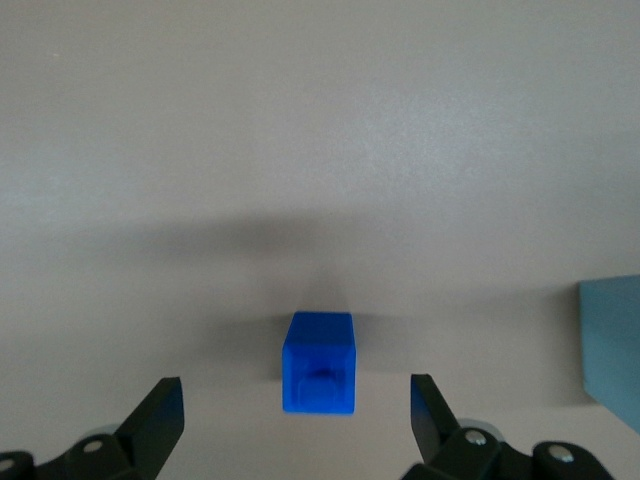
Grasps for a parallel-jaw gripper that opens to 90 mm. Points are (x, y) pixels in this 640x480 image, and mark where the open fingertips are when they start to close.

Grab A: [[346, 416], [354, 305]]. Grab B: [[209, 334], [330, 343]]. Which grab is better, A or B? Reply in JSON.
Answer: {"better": "A", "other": "finger_hits_object"}

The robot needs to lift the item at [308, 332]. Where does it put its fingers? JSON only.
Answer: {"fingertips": [[272, 360], [368, 362]]}

